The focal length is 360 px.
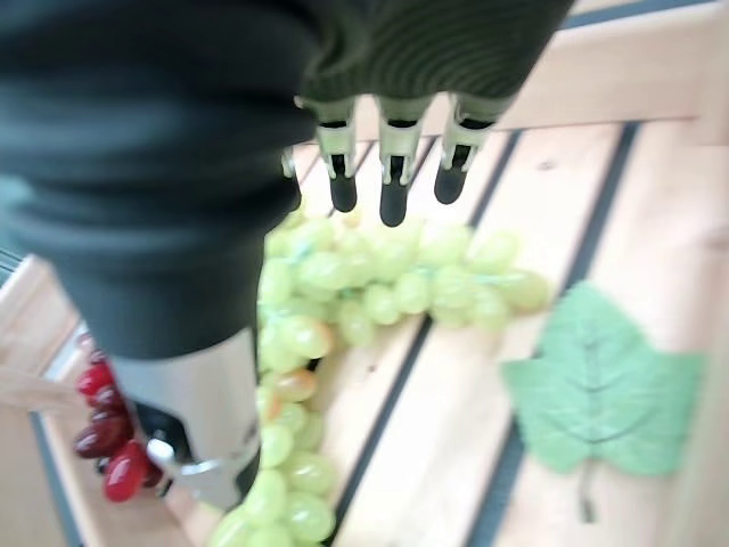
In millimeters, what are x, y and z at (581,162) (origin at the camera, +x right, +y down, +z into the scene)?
(167, -92, 256)

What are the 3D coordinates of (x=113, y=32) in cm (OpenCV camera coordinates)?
(-2.4, -2.7, 3.7)

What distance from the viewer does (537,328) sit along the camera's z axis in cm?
21.5

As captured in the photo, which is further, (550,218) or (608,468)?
(550,218)

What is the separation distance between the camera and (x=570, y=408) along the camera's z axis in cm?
18.6

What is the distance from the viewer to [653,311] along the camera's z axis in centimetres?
19.0

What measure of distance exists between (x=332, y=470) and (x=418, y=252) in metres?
0.150

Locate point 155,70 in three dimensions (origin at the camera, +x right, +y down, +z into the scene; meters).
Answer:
(-0.021, -0.025, 0.040)

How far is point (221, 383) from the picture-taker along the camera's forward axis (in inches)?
2.80

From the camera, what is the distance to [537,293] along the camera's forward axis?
0.213m

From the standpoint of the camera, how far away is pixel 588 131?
0.266 meters

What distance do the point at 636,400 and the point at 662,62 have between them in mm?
198

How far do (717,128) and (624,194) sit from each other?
5.8 centimetres

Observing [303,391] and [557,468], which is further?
[303,391]

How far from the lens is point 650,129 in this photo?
0.791 ft

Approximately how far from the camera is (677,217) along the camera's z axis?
206 mm

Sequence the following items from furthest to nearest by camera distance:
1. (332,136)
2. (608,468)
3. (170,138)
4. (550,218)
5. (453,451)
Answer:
(550,218)
(453,451)
(608,468)
(332,136)
(170,138)

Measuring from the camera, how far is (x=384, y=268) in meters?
0.231

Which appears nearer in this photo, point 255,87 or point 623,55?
point 255,87

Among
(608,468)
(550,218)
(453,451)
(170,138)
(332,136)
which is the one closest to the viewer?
(170,138)

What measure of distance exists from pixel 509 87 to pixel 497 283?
148 millimetres

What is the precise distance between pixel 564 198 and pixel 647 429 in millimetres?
152

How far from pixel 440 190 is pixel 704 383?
0.149 meters
